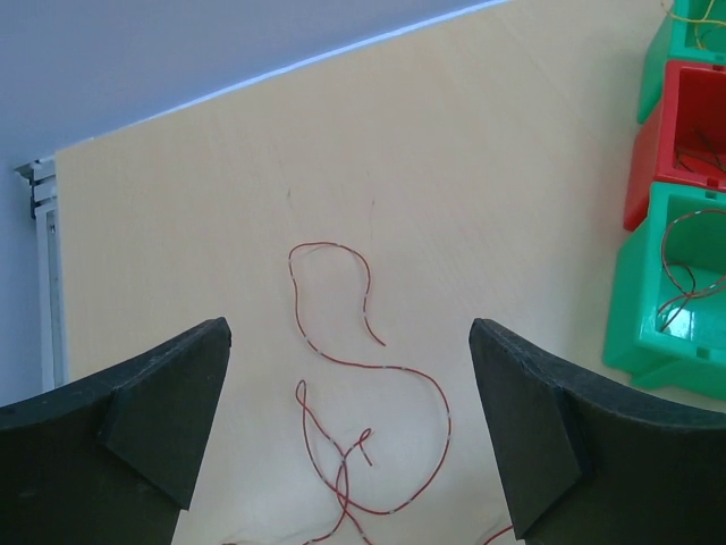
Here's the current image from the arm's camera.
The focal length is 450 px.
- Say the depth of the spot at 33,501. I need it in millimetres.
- Approximately 64 millimetres
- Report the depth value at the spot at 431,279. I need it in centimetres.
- Approximately 36.5 centimetres
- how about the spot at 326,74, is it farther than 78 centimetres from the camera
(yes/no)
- No
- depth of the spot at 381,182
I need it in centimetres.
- Approximately 41.0 centimetres
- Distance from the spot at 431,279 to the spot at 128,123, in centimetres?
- Approximately 36.8 centimetres
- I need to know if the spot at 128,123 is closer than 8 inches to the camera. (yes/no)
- No
